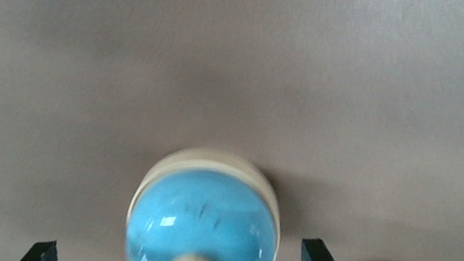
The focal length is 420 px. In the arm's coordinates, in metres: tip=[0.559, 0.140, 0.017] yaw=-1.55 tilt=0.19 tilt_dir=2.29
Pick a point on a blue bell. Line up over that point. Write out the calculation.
Blue bell: pixel (203, 241)
Going straight down, the gripper lands at: (179, 247)
Gap right in the image ≈ 0.013 m
Gap up in the image ≈ 0.016 m
Image right, in the arm's axes = (cos(yaw), sin(yaw)) = (cos(-1.55), sin(-1.55)) = (0.021, -1.000)
Image up, in the arm's axes = (-sin(yaw), cos(yaw)) = (1.000, 0.021)
Move = gap right × image right + gap up × image up = 0.013 × (0.021, -1.000) + 0.016 × (1.000, 0.021) = (0.016, -0.013) m
Goal = tip + move = (0.559, 0.140) + (0.016, -0.013) = (0.575, 0.127) m
Distance to move = √(0.016² + (-0.013)²) = 0.021 m
Already lined up (within 0.02 m)? 0.021 ≥ 0.02, so no
